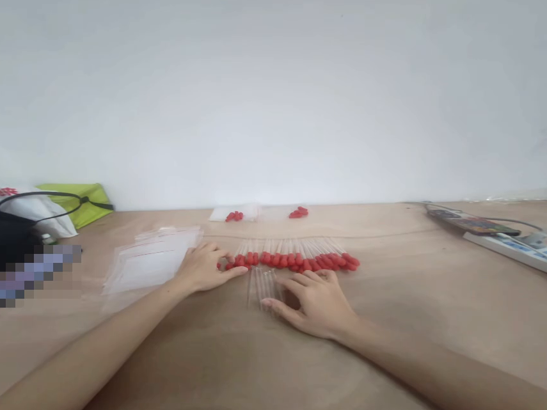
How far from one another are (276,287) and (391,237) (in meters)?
0.33

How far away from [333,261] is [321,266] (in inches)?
0.96

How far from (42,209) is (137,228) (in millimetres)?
221

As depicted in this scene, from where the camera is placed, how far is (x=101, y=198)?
0.60 m

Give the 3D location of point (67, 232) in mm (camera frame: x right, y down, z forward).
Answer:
(-543, 96, 476)

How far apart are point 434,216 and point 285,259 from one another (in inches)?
19.28

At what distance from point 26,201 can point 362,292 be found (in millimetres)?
778

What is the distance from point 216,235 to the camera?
499 mm

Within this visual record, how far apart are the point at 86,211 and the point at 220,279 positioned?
562mm

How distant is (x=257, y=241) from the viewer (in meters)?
0.47

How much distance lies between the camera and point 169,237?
48.0 centimetres

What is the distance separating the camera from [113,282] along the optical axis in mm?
335

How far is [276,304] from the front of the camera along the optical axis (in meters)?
0.28

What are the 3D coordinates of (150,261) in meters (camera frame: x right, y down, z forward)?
(-0.254, 0.154, 0.390)

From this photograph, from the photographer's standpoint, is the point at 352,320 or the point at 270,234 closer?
the point at 352,320

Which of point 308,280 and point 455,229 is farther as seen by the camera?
point 455,229

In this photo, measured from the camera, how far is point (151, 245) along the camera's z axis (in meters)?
0.45

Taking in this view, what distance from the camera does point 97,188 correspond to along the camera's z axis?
588 millimetres

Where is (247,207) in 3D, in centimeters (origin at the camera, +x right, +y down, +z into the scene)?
(-8.7, 1.1, 63.6)

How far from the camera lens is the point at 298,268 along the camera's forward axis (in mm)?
382
